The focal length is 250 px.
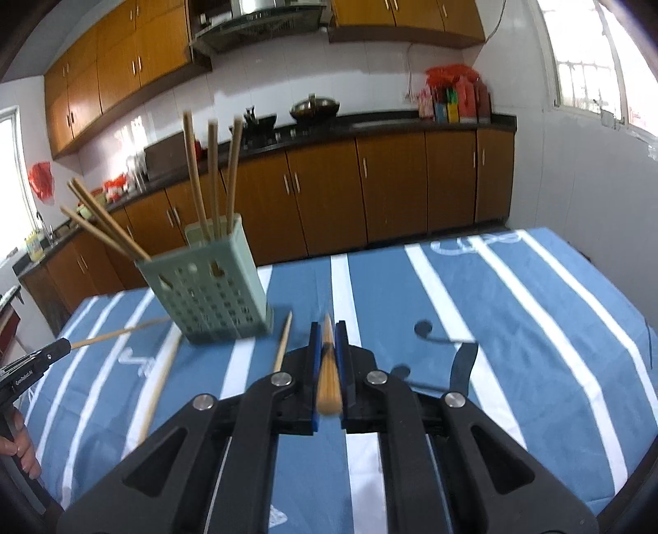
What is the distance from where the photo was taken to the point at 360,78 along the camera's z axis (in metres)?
1.47

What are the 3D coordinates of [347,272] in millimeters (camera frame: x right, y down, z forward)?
(31, 7, 401)

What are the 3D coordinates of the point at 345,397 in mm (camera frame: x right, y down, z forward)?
(5, 39, 68)

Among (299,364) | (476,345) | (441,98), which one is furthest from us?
(441,98)

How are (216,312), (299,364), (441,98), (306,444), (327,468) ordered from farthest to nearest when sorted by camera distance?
(441,98), (216,312), (306,444), (327,468), (299,364)

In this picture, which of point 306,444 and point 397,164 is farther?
point 397,164

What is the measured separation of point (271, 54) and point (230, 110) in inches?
21.11

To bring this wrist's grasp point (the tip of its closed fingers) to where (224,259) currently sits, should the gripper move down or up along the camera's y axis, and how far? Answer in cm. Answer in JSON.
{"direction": "up", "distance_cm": 4.5}

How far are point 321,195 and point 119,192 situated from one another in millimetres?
1736

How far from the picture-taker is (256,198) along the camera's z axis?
1348 millimetres

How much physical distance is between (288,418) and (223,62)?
2.12 metres

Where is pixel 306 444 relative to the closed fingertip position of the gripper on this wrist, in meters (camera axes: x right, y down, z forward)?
(-0.020, 0.122, 0.057)

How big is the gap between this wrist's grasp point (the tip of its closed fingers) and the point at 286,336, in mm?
186

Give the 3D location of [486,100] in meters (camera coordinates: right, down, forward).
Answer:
(1.158, -1.225, 1.268)

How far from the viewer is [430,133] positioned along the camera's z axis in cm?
122.8

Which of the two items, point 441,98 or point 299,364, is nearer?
point 299,364

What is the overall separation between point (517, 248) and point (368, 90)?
1728mm

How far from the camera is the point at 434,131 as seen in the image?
1223 mm

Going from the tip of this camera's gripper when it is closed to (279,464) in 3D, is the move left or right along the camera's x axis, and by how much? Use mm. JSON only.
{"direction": "left", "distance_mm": 43}

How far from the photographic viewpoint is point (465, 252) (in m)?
0.40

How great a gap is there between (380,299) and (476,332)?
5.35 inches

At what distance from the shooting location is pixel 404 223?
1542 millimetres

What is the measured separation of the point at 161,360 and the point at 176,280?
142 millimetres

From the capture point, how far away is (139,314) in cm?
38.3

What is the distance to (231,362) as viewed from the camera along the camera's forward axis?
279 millimetres

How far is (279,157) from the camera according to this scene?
1.25 m
